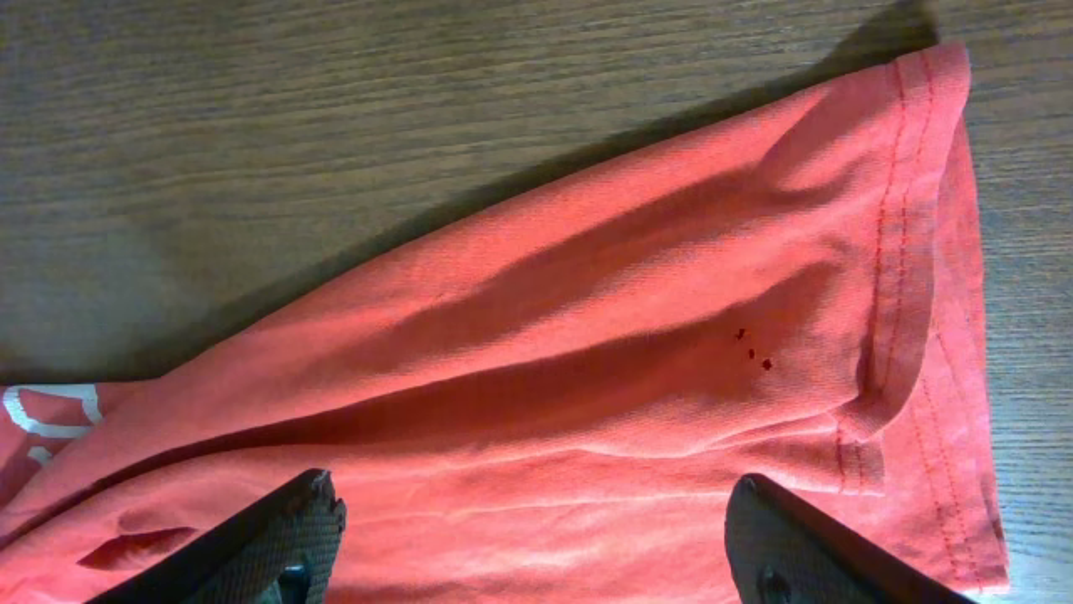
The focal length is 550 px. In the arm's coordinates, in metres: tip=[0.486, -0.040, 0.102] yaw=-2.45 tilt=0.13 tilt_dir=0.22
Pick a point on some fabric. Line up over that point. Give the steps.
Fabric: at (694, 321)
Where the gripper would land: (566, 303)
Offset right in the image ~ 0.044 m
Offset up in the image ~ -0.007 m
Image right, in the arm's axes = (cos(yaw), sin(yaw)) = (cos(-2.45), sin(-2.45)) = (-0.770, -0.638)
Image up, in the arm's axes = (-sin(yaw), cos(yaw)) = (0.638, -0.770)
Move = offset right * image right + offset up * image up = 0.044 * (-0.770, -0.638) + (-0.007) * (0.638, -0.770) = (-0.038, -0.023) m
New position = tip + move = (0.486, -0.040) + (-0.038, -0.023) = (0.448, -0.063) m
Length of the move = sqrt((-0.038)**2 + (-0.023)**2) = 0.044 m
Lined up already (within 0.02 m)? 0.044 >= 0.02, so no
